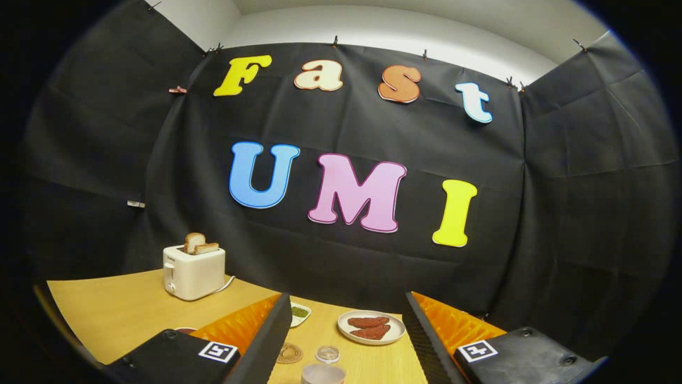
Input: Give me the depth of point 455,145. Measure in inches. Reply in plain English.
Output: From where the picture was taken, point 455,145 is about 34.0 inches away.
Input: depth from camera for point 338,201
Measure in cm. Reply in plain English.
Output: Point 338,201 appears at a camera distance of 86.7 centimeters.
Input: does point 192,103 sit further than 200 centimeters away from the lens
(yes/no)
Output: no
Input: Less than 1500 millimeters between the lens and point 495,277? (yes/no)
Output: yes
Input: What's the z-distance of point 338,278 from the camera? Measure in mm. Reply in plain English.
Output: Point 338,278 appears at a camera distance of 819 millimeters.
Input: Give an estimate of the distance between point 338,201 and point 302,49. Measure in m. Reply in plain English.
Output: Going straight from point 338,201 to point 302,49 covers 0.983 meters.
